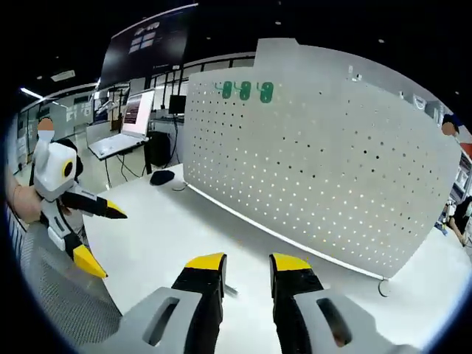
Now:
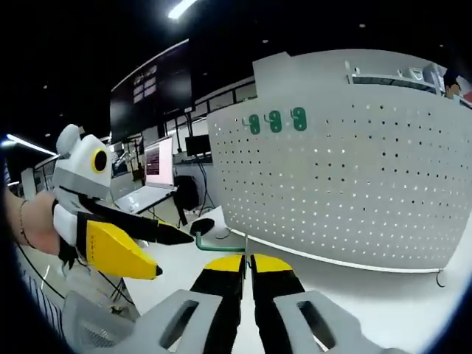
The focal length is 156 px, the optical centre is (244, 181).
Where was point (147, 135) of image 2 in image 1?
[134, 86]
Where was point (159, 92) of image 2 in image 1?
[155, 47]
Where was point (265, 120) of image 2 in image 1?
[239, 88]
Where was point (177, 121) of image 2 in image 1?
[167, 78]
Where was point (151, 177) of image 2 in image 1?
[127, 125]
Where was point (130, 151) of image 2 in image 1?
[114, 100]
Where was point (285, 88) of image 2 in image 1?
[283, 71]
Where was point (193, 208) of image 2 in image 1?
[162, 165]
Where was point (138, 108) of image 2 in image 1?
[131, 58]
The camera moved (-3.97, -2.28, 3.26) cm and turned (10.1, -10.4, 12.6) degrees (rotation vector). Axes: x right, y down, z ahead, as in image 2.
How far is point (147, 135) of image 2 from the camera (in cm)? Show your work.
In image 1: (134, 86)
Lens distortion: too large to triangulate
Depth by eye ≈ 429.7 cm
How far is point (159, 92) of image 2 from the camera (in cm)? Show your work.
In image 1: (155, 47)
Lens distortion: too large to triangulate
Depth by eye ≈ 50.4 cm
